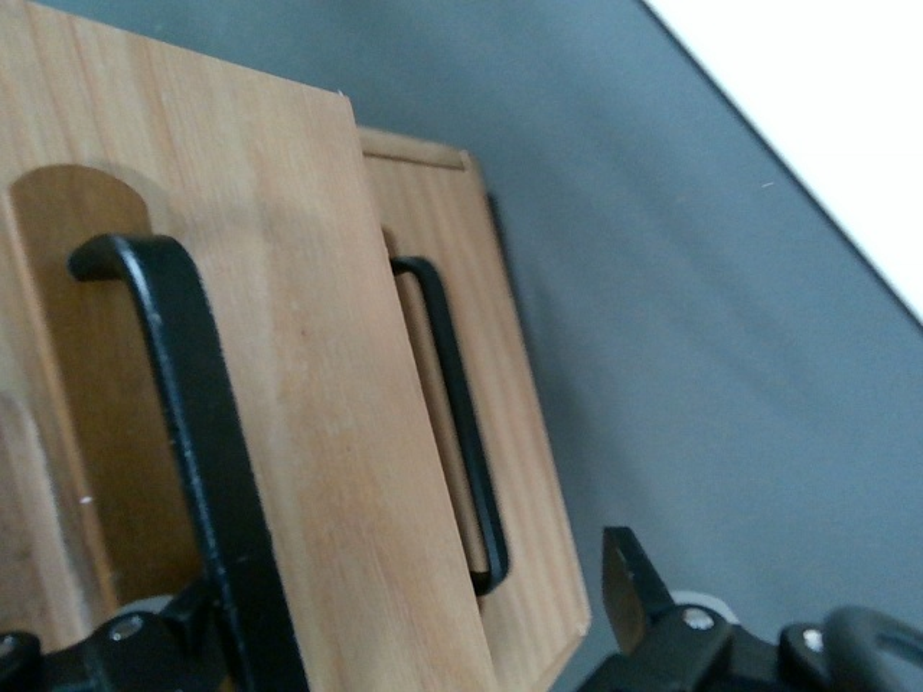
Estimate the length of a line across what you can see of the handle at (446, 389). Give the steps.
Real span: about 16.5 cm
Edges: (412, 257), (497, 585)
Span in the image = sqrt((497 - 412)^2 + (585 - 257)^2) = 339 px
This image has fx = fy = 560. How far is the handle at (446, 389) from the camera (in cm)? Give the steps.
Depth = focal length * real span / span in the image = 560 * 16.5 / 339 = 27.3 cm
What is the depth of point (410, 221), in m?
0.306
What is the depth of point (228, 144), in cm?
16.5
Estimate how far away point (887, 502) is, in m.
0.283
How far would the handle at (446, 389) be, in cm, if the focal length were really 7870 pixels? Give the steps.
Depth = focal length * real span / span in the image = 7870 * 16.5 / 339 = 383.1 cm
